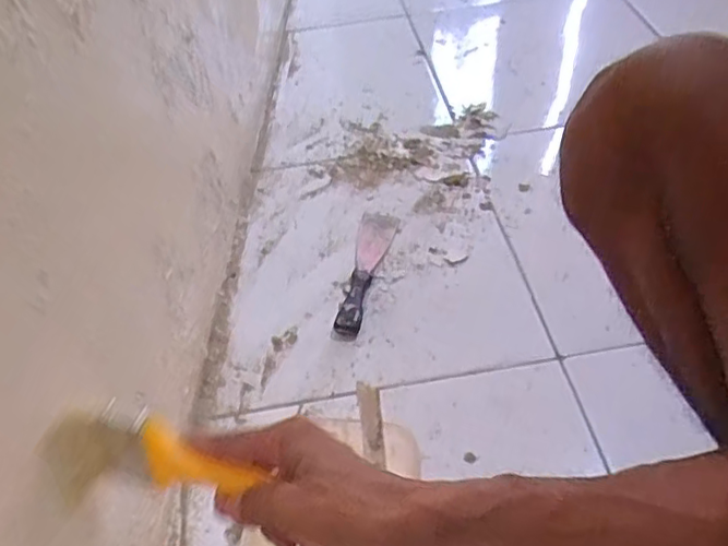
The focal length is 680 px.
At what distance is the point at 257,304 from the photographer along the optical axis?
32.20 inches

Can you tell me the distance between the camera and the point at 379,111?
1.103 m

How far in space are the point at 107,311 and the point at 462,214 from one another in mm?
513

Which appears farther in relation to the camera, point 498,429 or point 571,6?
point 571,6

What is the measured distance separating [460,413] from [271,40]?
829 mm

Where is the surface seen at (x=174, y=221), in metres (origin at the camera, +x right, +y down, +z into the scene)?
(-0.188, -0.051, 0.675)

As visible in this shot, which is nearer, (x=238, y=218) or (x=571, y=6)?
(x=238, y=218)

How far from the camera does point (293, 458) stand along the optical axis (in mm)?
385

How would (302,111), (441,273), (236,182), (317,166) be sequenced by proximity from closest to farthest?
1. (441,273)
2. (236,182)
3. (317,166)
4. (302,111)

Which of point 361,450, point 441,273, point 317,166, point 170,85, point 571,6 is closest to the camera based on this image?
point 361,450

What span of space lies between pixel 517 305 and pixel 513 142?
0.329 meters

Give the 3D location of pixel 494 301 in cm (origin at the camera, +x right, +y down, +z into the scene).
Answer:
(15.3, 3.4, 79.7)

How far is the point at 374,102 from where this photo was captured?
3.629 ft

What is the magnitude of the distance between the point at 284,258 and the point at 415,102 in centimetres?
39.0

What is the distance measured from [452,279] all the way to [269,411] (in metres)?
0.271

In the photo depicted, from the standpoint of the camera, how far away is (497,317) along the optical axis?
30.91 inches

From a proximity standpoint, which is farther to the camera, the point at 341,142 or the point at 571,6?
the point at 571,6

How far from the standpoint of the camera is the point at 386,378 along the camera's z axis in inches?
29.24

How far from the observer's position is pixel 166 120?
657mm

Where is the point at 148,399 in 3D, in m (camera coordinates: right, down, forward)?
(-0.193, 0.113, 0.611)

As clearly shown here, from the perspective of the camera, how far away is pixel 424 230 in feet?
2.914

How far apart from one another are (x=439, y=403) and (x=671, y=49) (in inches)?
17.24

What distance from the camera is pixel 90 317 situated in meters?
0.504
